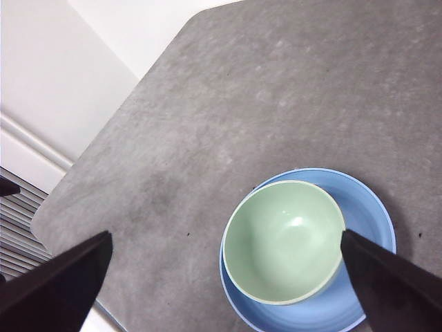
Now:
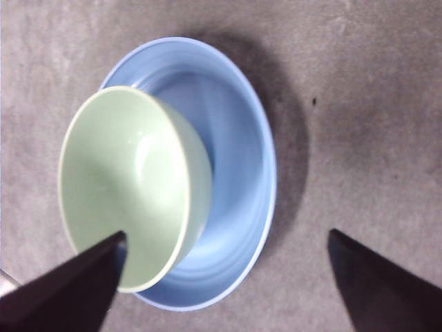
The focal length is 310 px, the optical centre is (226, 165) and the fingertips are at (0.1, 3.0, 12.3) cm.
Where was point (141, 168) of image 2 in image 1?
[280, 234]
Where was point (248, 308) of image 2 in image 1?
out of view
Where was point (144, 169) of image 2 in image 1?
[283, 235]
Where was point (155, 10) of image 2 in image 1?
[313, 154]
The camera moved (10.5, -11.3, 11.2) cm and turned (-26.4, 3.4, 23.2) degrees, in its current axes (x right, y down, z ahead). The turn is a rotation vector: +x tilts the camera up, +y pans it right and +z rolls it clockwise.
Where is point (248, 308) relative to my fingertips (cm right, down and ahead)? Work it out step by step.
Same point in image 1: out of view, so can't triangulate
Estimated depth ≈ 22.6 cm
Right of the camera = (x - centre x) * depth / focal length = (248 - 226) * 22.6 / 310 = 1.6 cm
Down from the camera = (y - centre y) * depth / focal length = (308 - 165) * 22.6 / 310 = 10.4 cm
From the fingertips = (right, down, depth) - fingertips = (1.6, 10.4, 22.6) - (0.1, 3.0, 12.3) = (1.5, 7.4, 10.3) cm
Between the fingers? no
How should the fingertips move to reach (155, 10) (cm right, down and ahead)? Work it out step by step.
Same point in image 1: (313, 154)
Lens distortion: small
With the camera's turn undone = (313, 154) rotated by (26.4, -3.4, -23.2) degrees = (261, -34)
Disparity in x = 261 - 155 = 106 px
Pixels from centre = 261 - 226 = 35 px
Depth = (focal length * move right - pixels from centre * move ahead) / disparity = (310 * 10.5 - 35 * 11.2) / 106 = (3255 - 392) / 106 = 2863 / 106 = 27.0 cm
Right of the camera ≈ -6.1 cm
Down from the camera ≈ -13.4 cm
From the fingertips = (right, down, depth) - fingertips = (-6.1, -13.4, 27.0) - (0.1, 3.0, 12.3) = (-6.2, -16.4, 14.7) cm
Between the fingers? no
